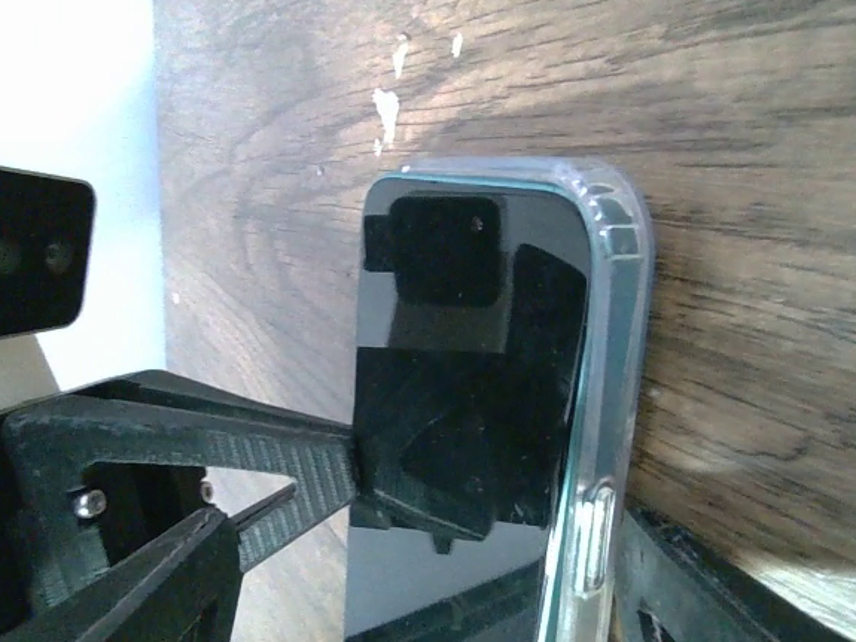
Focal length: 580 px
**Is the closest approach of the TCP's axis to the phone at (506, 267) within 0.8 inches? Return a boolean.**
false

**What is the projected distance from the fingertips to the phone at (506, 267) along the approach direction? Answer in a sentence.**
Counting only the direction the gripper points, the phone at (506, 267) is ahead of the jaw tips by 20 millimeters.

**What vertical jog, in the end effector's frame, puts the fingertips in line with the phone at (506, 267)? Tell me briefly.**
Move the gripper 41 millimeters up.

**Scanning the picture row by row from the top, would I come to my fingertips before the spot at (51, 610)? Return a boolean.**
True.

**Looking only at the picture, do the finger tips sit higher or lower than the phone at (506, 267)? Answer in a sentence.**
In the picture, the finger tips appear lower than the phone at (506, 267).

